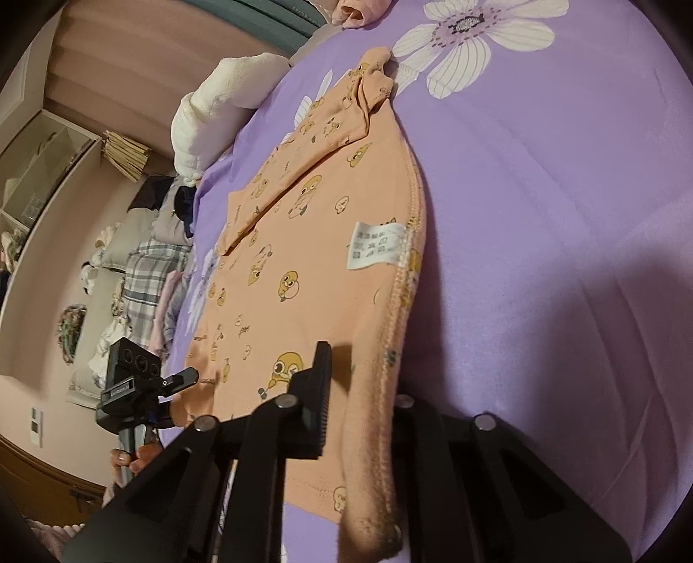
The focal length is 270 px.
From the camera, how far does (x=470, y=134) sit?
0.109m

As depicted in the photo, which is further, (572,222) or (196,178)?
(196,178)

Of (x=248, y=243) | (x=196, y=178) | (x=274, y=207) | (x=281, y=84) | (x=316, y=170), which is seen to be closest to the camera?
(x=316, y=170)

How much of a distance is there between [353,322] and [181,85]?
1.667m

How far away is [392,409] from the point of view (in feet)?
0.241

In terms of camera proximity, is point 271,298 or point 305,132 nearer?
point 271,298

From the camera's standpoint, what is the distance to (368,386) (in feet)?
0.259

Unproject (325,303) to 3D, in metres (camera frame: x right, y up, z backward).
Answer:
(-0.012, -0.012, -0.143)

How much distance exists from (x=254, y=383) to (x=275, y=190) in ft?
0.720

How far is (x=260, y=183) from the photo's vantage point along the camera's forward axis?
1.240ft

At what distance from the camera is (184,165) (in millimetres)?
615

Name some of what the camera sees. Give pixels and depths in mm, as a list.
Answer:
- grey checked blanket (147, 277): 879 mm
- fluffy white pillow (217, 108): 464 mm

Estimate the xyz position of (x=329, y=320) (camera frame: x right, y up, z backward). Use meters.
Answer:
(-0.009, -0.020, -0.135)

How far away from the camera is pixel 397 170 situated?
0.135 metres

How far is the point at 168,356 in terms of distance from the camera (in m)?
0.631

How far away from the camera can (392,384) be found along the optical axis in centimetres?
7.8

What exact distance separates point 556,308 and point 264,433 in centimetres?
9.1

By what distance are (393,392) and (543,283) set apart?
0.059m
